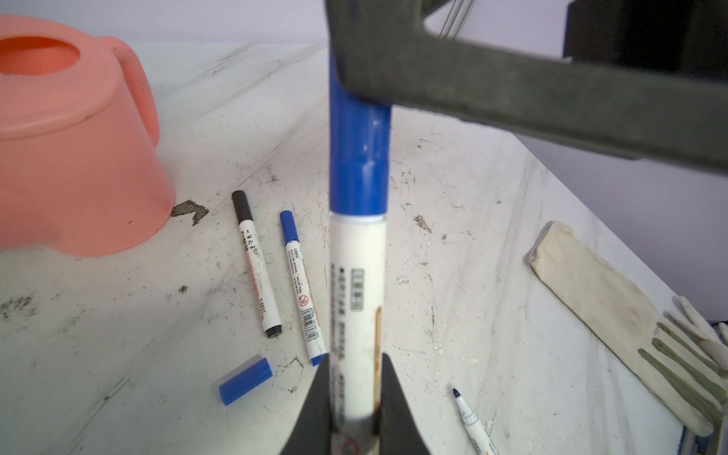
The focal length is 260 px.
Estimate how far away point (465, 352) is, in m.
0.253
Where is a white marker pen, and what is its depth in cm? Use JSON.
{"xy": [356, 276], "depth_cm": 5.7}
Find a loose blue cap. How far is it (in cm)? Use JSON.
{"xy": [245, 380], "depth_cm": 18.2}
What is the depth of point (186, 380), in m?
0.182
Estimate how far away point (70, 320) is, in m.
0.180
